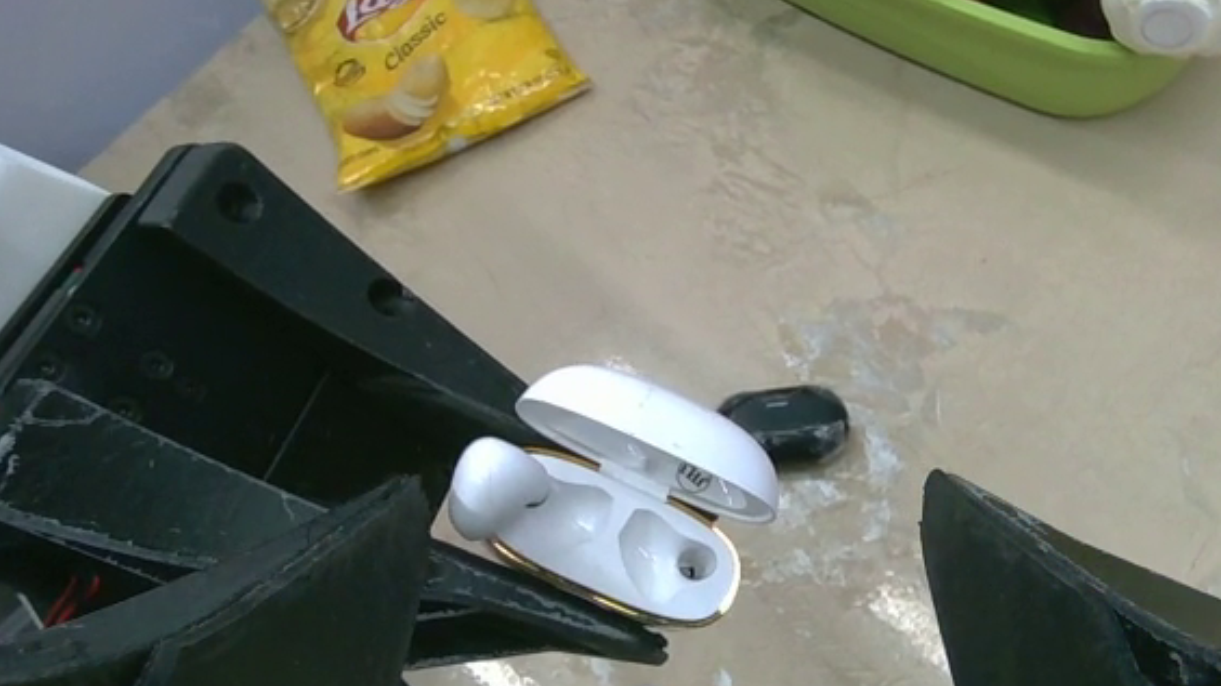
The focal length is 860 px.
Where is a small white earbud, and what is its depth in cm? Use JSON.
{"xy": [501, 483], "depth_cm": 14.8}
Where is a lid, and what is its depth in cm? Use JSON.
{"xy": [607, 414], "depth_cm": 15.1}
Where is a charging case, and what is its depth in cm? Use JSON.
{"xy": [654, 464], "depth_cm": 15.9}
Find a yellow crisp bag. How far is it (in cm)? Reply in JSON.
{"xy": [425, 50], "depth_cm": 55.4}
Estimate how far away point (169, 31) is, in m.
0.63
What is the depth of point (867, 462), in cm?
42.2
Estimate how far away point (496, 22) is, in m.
0.55
